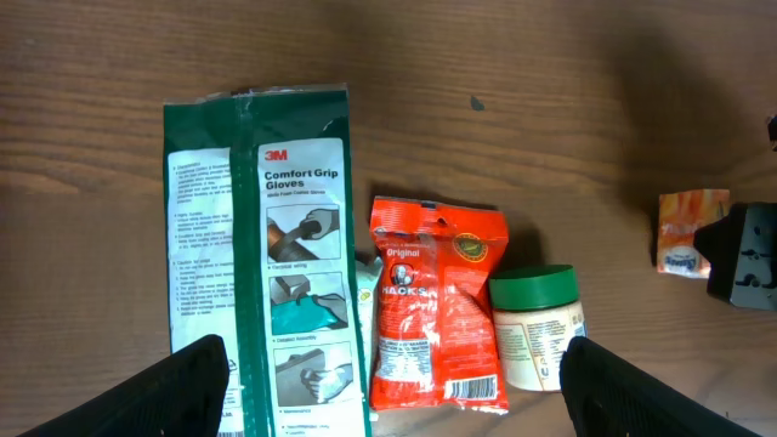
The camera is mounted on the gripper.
Tell me the x, y, z offset in cm from the gripper's fingertips to the barcode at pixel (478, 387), along camera axes x right, y down, z forward.
(6.7, 9.4, 20.3)

Quick one: the jar relative to the gripper fingertips, in cm, axes x right, y down, z forward?
(10.4, 2.1, 18.6)

With x right, y down, z forward as the camera axes, give the position of the green glove pack relative to the gripper's fingertips in cm.
(-9.4, -8.6, 18.5)

